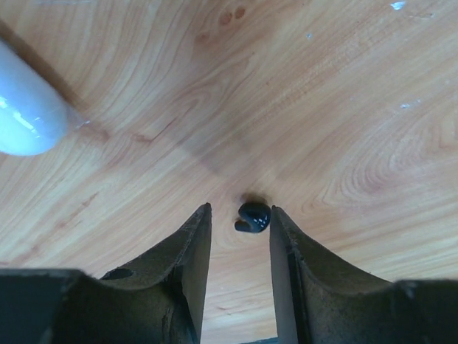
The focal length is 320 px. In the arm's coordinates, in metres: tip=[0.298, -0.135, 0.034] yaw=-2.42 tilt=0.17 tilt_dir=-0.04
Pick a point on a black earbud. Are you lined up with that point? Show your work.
Black earbud: pixel (254, 212)
Going straight down, the gripper lands at: (246, 177)
Offset right in the picture ≈ 0.006 m
Offset up in the picture ≈ -0.021 m
Picture right, in the arm's axes = (cos(yaw), sin(yaw)) = (cos(-2.42), sin(-2.42)) = (-0.751, -0.661)
Picture up, in the arm's axes = (-sin(yaw), cos(yaw)) = (0.661, -0.751)
Move = offset right × picture right + offset up × picture up = 0.006 × (-0.751, -0.661) + (-0.021) × (0.661, -0.751) = (-0.018, 0.012) m
Target = tip + move = (0.298, -0.135) + (-0.018, 0.012) = (0.280, -0.123) m
Length of the move = √((-0.018)² + 0.012²) = 0.022 m
Lined up (within 0.02 m)? 0.022 ≥ 0.02, so no
